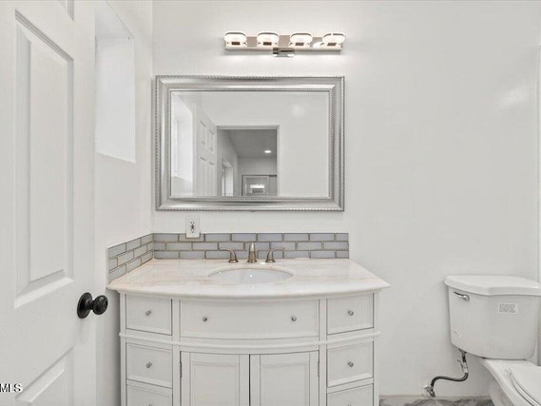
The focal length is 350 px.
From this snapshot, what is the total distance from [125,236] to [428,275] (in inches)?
65.1

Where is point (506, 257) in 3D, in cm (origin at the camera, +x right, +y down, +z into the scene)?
(133, 31, 202)

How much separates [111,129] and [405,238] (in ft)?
5.47

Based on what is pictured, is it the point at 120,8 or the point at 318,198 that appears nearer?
the point at 120,8

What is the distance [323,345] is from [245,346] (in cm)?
31

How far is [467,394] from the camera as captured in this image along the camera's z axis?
2017 millimetres

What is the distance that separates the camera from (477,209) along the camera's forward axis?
201cm

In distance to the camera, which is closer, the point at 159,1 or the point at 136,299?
the point at 136,299

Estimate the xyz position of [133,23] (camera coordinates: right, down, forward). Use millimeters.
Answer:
(-670, -879, 1679)

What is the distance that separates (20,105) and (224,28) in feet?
5.16

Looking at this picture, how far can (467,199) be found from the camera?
2011 millimetres

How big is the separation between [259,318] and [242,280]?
0.50 metres

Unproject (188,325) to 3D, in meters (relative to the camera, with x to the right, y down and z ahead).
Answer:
(-0.32, 0.48, 1.35)

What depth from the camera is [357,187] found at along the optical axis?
6.60ft

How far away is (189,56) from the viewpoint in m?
1.98

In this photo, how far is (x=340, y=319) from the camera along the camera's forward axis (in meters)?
1.42

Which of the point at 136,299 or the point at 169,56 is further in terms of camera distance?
the point at 169,56

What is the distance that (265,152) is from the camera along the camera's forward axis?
6.53ft

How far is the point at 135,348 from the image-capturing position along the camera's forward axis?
1.40 meters

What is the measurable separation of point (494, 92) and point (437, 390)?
5.65 ft

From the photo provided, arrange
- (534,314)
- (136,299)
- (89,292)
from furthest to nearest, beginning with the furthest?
(534,314)
(136,299)
(89,292)

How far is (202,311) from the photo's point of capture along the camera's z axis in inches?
53.2

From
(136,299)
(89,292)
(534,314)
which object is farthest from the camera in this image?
(534,314)
